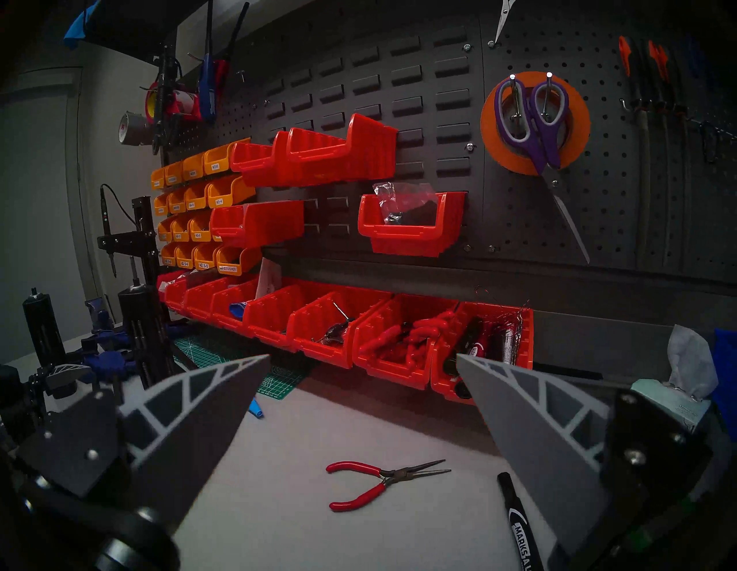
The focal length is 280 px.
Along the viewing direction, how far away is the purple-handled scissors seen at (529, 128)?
roughly 0.261 metres

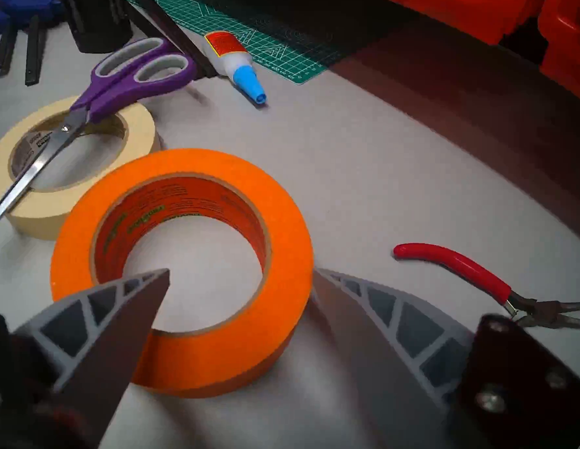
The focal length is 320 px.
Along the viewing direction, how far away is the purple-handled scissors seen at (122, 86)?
roughly 0.193 metres

